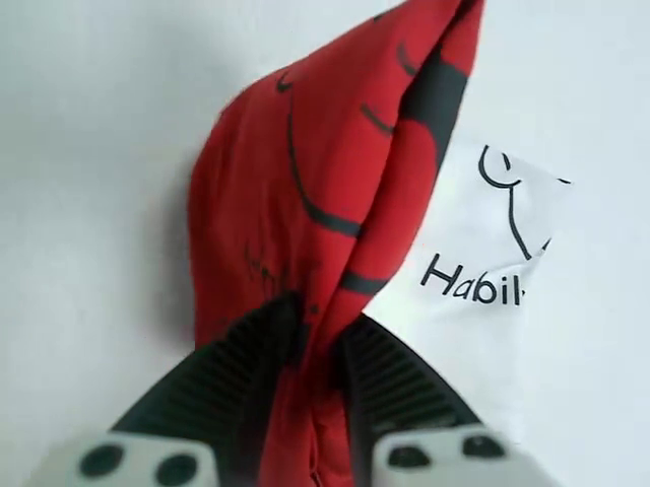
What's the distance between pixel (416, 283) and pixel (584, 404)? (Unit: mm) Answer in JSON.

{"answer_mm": 148}

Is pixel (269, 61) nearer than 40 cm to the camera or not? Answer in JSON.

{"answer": true}

